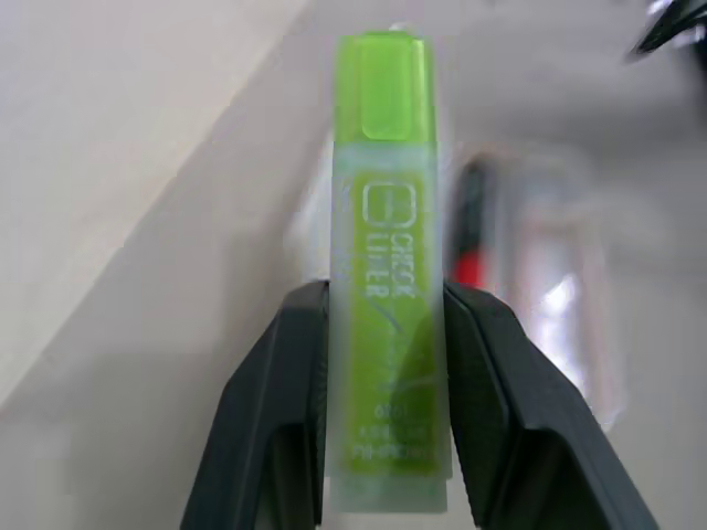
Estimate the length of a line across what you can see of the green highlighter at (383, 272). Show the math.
Actual size: about 2.1 cm
Edge pixels: (330, 272), (440, 272)
Size in the image = 440 - 330 = 110 px
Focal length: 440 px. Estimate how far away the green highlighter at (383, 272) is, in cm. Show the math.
Depth = focal length * actual size / size in the image = 440 * 2.1 / 110 = 8.4 cm
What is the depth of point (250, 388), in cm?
6.3
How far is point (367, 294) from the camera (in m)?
0.083
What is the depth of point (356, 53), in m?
0.100
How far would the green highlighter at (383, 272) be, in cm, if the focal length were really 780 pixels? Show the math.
Depth = focal length * actual size / size in the image = 780 * 2.1 / 110 = 14.9 cm
